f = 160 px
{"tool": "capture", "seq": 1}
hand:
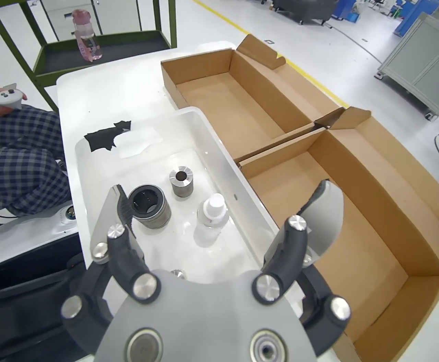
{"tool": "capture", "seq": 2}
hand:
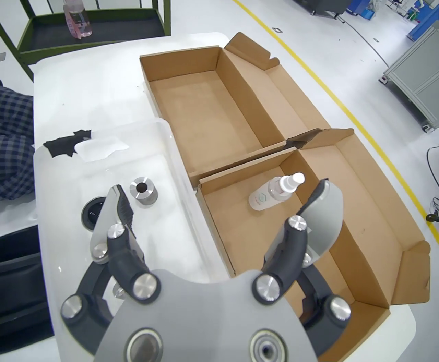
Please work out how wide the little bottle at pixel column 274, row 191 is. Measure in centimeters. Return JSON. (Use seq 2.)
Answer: {"answer_cm": 3.9}
